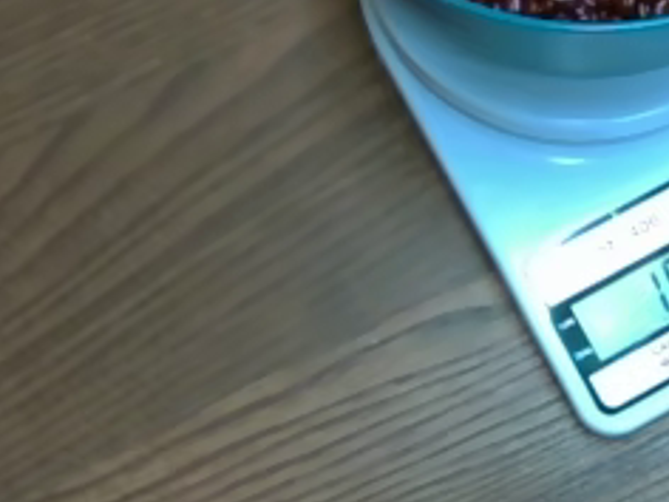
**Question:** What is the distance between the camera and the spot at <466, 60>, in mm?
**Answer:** ~277 mm

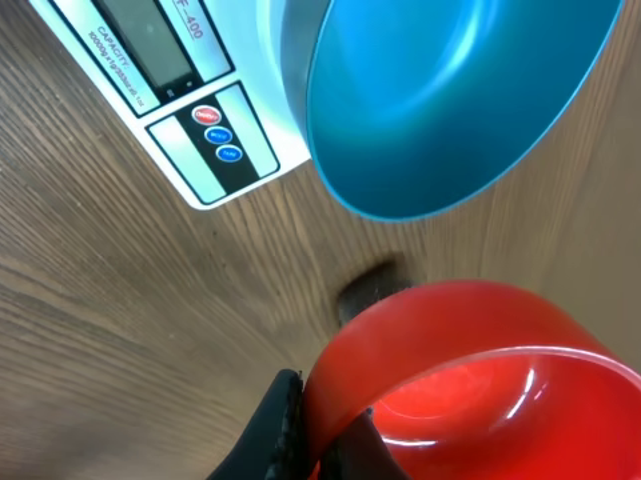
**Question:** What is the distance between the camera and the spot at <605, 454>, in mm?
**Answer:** ~87 mm

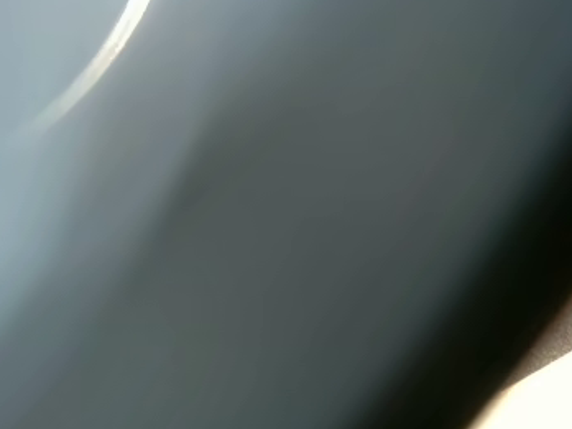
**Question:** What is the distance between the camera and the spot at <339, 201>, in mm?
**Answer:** ~116 mm

